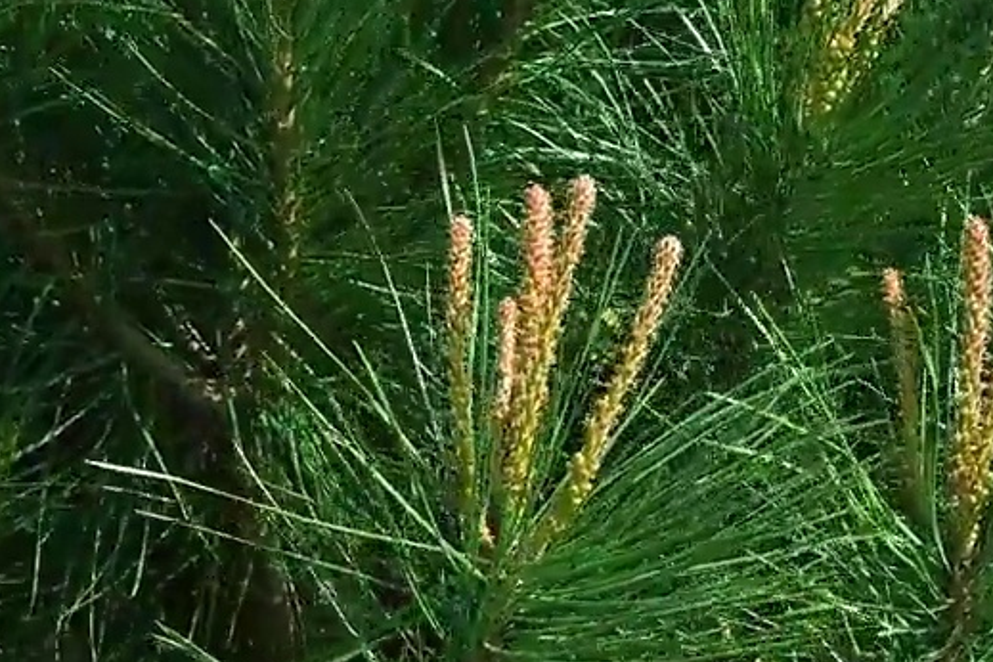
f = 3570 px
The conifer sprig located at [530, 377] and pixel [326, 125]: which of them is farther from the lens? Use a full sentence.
Comparing how far the conifer sprig located at [530, 377] and pixel [326, 125] are from the camera, the farther is pixel [326, 125].
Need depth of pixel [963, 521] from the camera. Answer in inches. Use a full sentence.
Pixel [963, 521] has a depth from the camera of 54.8 in.
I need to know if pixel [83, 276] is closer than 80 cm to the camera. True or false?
false
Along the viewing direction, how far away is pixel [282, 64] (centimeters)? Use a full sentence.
The camera is separated from pixel [282, 64] by 142.7 cm.
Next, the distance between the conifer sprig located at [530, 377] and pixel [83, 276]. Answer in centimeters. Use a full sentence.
Pixel [83, 276] lies at a distance from the conifer sprig located at [530, 377] of about 34.9 cm.
